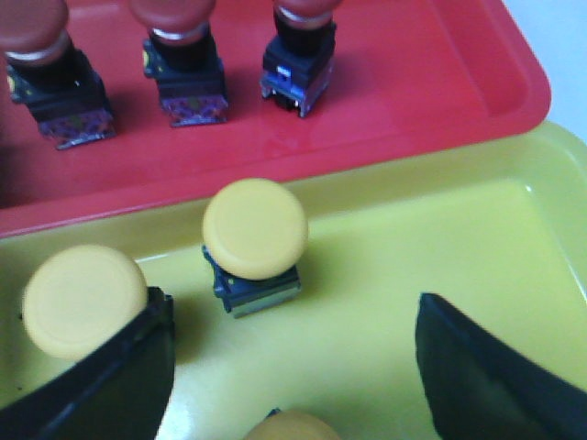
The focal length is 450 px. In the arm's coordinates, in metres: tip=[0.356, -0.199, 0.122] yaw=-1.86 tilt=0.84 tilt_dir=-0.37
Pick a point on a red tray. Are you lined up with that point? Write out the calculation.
Red tray: pixel (435, 75)
Spot straight below the gripper: (282, 383)
Offset right in the image ~ 0.102 m
Offset up in the image ~ 0.190 m
Image right, in the arm's axes = (cos(yaw), sin(yaw)) = (cos(-1.86), sin(-1.86)) = (-0.285, -0.958)
Image up, in the arm's axes = (-sin(yaw), cos(yaw)) = (0.958, -0.285)
Move = offset right * image right + offset up * image up = 0.102 * (-0.285, -0.958) + 0.190 * (0.958, -0.285) = (0.153, -0.152) m
New position = tip + move = (0.356, -0.199) + (0.153, -0.152) = (0.509, -0.351) m
Length of the move = sqrt(0.153**2 + (-0.152)**2) = 0.216 m
Lined up (within 0.02 m)? 0.216 >= 0.02, so no
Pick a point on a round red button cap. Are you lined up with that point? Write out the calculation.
Round red button cap: pixel (170, 16)
Spot straight below the gripper: (282, 383)
Offset right in the image ~ -0.051 m
Offset up in the image ~ 0.141 m
Image right, in the arm's axes = (cos(yaw), sin(yaw)) = (cos(-1.86), sin(-1.86)) = (-0.285, -0.958)
Image up, in the arm's axes = (-sin(yaw), cos(yaw)) = (0.958, -0.285)
Move = offset right * image right + offset up * image up = -0.051 * (-0.285, -0.958) + 0.141 * (0.958, -0.285) = (0.150, 0.009) m
New position = tip + move = (0.356, -0.199) + (0.150, 0.009) = (0.506, -0.190) m
Length of the move = sqrt(0.150**2 + 0.009**2) = 0.150 m
Lined up (within 0.02 m)? 0.150 >= 0.02, so no
